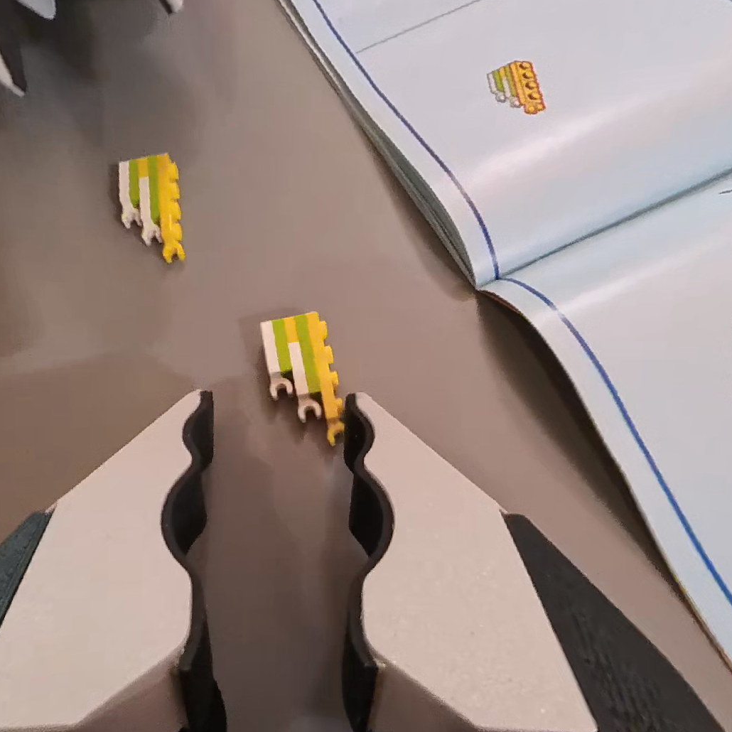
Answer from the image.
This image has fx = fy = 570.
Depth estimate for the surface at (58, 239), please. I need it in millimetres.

Somewhere near 184 mm.

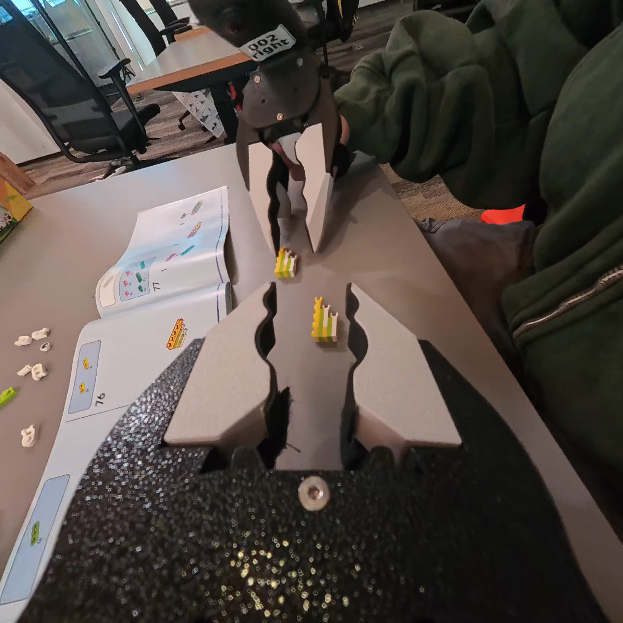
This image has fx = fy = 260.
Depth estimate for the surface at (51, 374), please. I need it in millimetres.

Somewhere near 219 mm.

